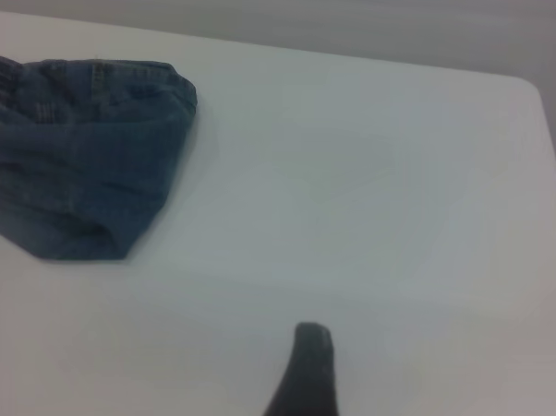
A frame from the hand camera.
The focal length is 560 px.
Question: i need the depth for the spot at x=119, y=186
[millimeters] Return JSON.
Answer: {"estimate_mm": 529}

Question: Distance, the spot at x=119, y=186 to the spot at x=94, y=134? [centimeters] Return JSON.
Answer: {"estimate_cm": 5.3}

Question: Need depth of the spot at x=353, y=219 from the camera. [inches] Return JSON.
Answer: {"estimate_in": 22.1}

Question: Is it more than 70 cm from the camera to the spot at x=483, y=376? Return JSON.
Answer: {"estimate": false}

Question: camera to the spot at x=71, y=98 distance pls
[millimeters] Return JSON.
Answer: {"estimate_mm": 595}

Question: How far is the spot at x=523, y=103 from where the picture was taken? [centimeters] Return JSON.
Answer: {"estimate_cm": 69.9}

